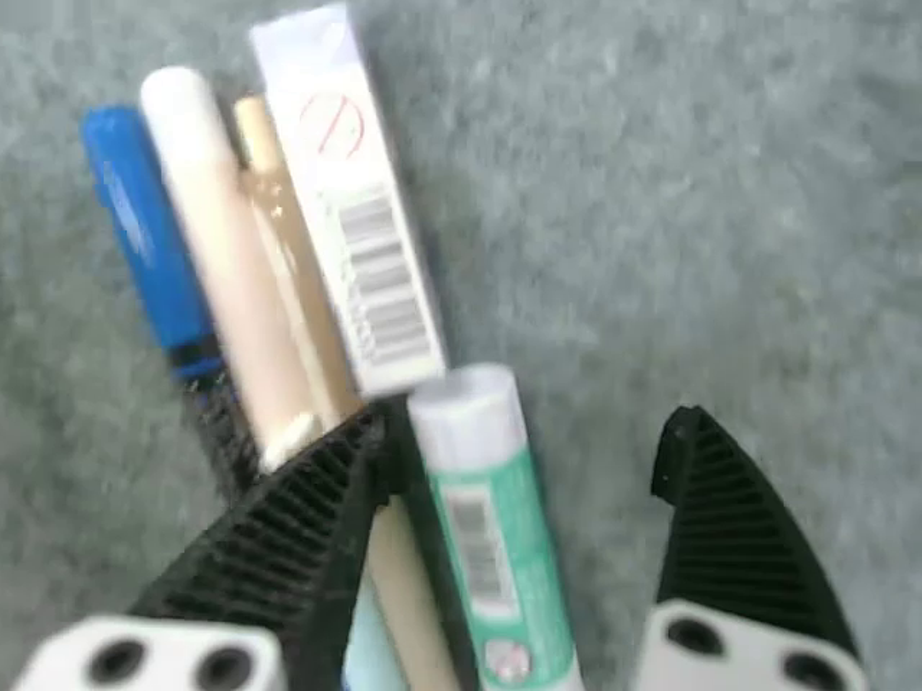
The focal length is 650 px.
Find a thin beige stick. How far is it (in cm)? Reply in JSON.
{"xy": [296, 317], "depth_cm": 11.0}
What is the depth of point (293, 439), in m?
0.115
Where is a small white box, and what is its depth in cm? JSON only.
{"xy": [353, 216], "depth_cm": 9.9}
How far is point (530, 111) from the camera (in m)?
0.107
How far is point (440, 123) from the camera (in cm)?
10.8
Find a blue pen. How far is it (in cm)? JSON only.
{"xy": [146, 231], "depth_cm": 10.8}
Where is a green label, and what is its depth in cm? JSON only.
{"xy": [476, 533], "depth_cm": 11.3}
